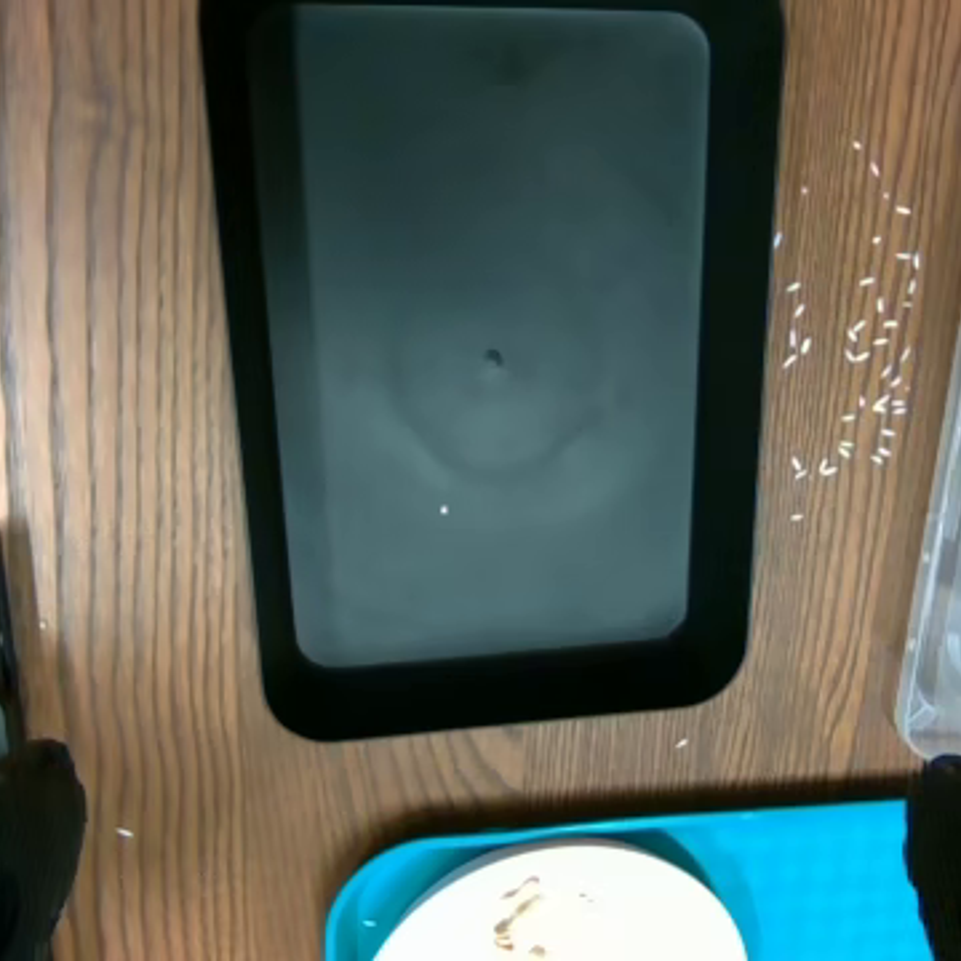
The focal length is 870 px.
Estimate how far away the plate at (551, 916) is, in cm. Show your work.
Actual size ~ 13.9 cm
Edges: (423, 900), (719, 900)
Size in pixels = 719 - 423 = 296 px
Distance from the camera = focal length * actual size / size in pixels = 870 * 13.9 / 296 = 40.9 cm
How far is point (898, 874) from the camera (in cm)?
43.4
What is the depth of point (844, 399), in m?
0.36
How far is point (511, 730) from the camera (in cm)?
37.9
